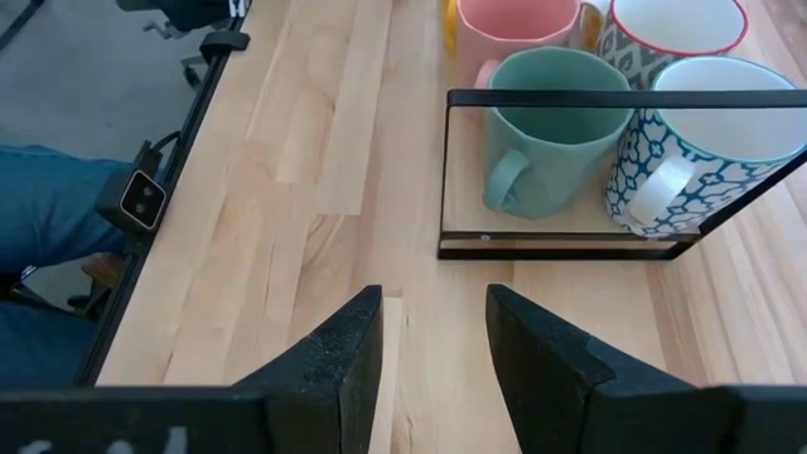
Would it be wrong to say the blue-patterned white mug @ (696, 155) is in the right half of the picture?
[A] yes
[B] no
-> B
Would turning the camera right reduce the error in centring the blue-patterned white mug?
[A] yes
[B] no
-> A
